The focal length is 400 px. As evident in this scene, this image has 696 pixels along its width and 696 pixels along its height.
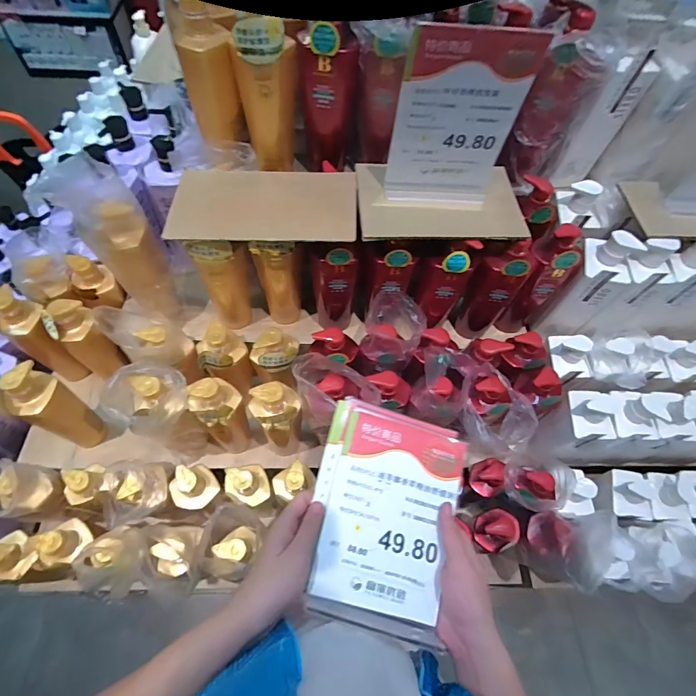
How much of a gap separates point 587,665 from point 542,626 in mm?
163

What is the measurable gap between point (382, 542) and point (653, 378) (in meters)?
0.598

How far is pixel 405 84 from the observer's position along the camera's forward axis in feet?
1.535

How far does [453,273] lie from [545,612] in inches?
59.77

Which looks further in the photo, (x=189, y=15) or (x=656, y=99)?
(x=656, y=99)

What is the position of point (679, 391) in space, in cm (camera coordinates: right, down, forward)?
(57.7, 7.6, 69.4)

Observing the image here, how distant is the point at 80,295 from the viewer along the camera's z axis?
2.400 ft

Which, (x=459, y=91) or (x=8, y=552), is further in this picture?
(x=8, y=552)

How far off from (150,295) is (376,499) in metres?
0.494

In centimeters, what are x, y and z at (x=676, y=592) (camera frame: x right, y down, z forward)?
(51.5, 38.4, 62.4)

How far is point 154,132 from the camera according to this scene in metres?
0.690

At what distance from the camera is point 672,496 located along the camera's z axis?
0.721 m

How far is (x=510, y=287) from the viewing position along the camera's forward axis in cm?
64.2

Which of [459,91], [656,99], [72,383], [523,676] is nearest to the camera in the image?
[459,91]

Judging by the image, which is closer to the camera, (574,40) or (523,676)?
(574,40)

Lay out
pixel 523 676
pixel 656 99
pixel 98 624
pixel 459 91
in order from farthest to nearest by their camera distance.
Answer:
pixel 523 676
pixel 98 624
pixel 656 99
pixel 459 91

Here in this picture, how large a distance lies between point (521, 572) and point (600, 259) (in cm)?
64.6

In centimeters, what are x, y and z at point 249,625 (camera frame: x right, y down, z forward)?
(-9.2, 26.1, 37.4)

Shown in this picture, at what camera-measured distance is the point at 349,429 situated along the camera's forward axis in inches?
19.00

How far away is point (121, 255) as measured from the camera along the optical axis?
23.60 inches

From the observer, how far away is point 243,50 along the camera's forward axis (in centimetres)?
52.2

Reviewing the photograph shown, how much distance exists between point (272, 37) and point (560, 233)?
473 mm

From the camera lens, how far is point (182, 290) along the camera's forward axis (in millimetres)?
829
